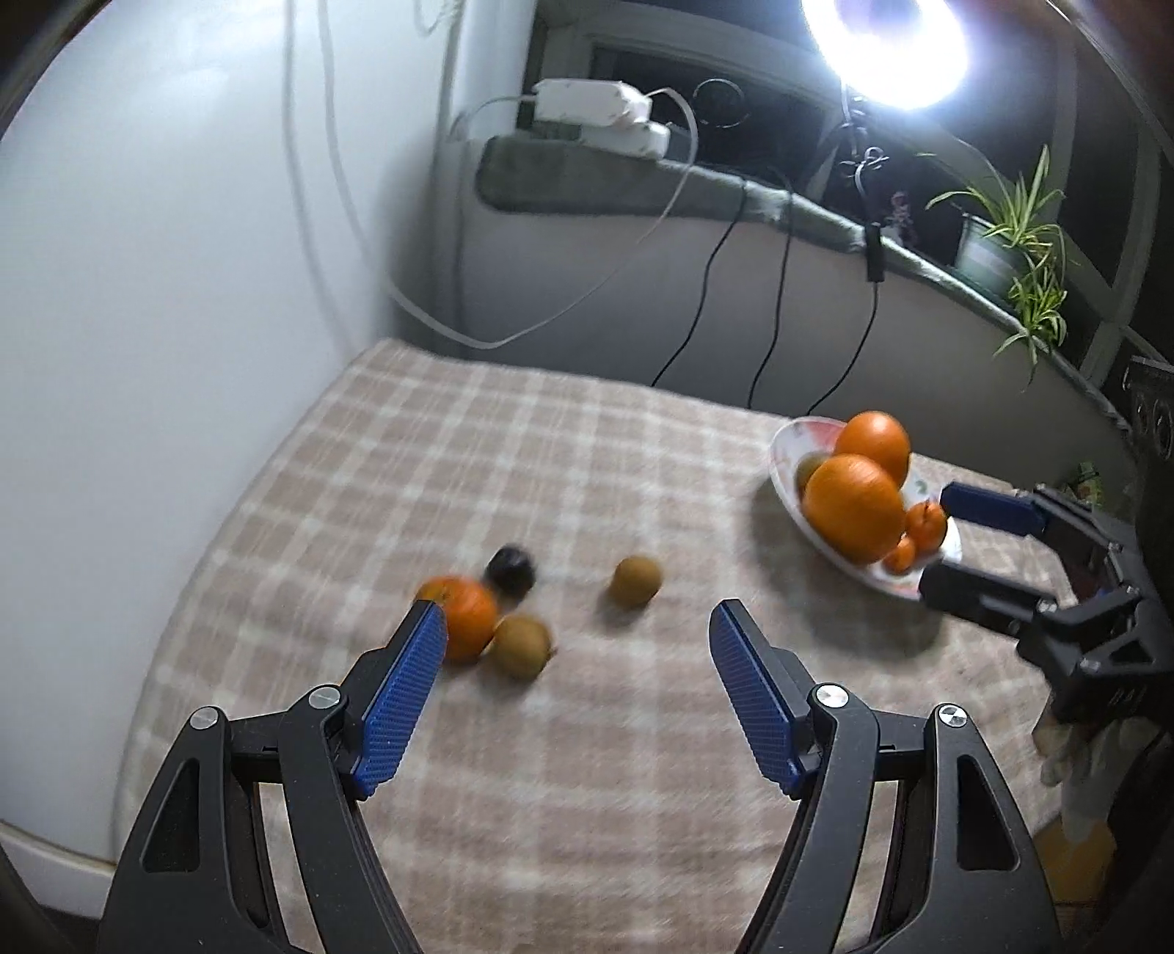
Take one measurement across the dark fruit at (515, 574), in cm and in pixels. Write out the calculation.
Actual size ≈ 2.4 cm
Edges: (494, 555), (531, 588)
Apparent size = √((531 - 494)² + (588 - 555)²) = 50 px
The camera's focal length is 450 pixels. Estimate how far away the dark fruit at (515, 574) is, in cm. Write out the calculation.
Depth = focal length × actual size / apparent size = 450 × 2.4 / 50 = 21.6 cm
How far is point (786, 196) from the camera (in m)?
0.369
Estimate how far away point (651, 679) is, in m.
0.197
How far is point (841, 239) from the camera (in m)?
0.377
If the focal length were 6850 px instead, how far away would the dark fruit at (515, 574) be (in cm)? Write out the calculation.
Depth = focal length × actual size / apparent size = 6850 × 2.4 / 50 = 328.8 cm
